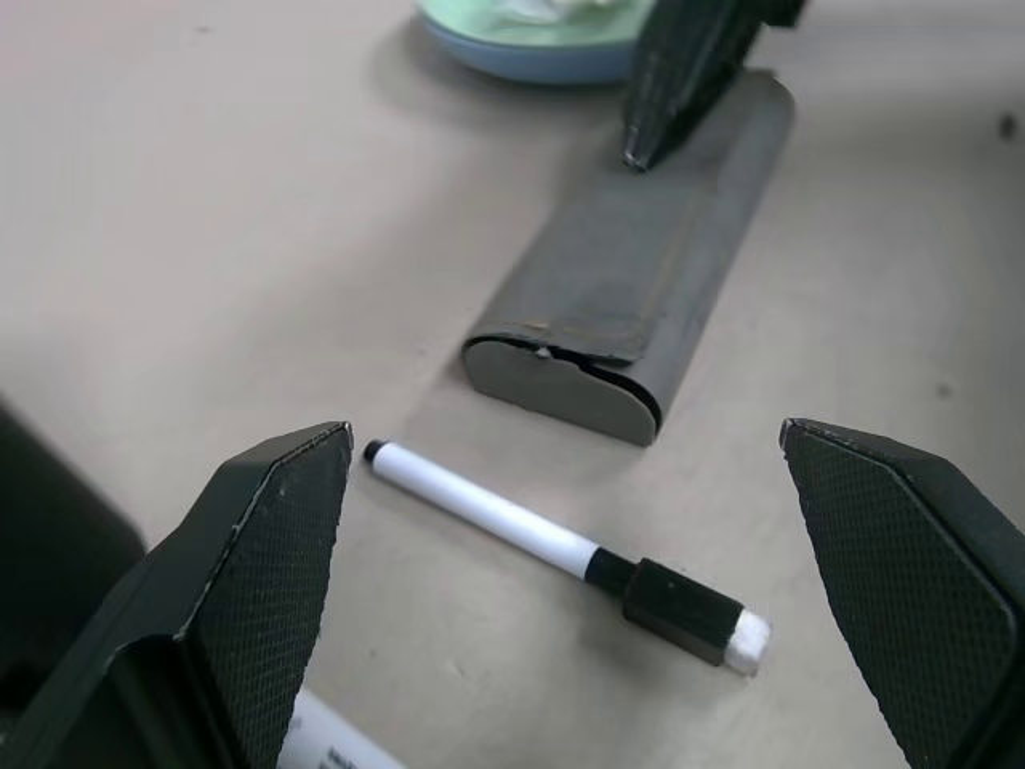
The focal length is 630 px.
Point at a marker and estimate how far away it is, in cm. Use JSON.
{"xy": [695, 617], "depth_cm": 13.0}
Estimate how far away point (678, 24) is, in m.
0.19
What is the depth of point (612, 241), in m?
0.19
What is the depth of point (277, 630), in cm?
7.2
